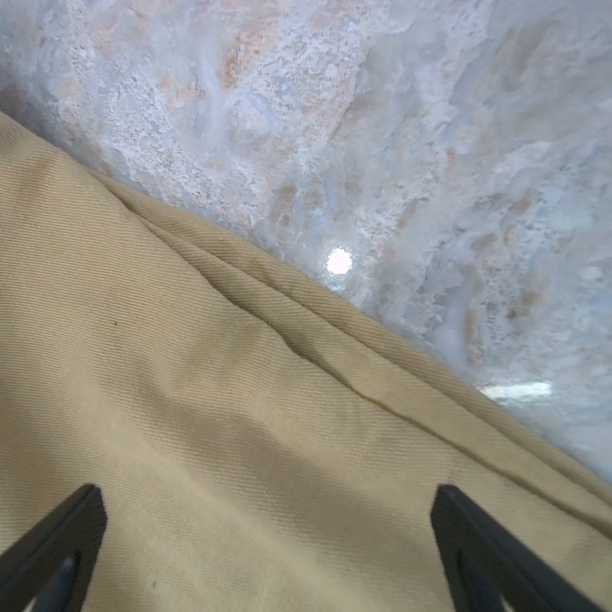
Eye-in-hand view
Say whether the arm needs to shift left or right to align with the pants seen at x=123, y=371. left
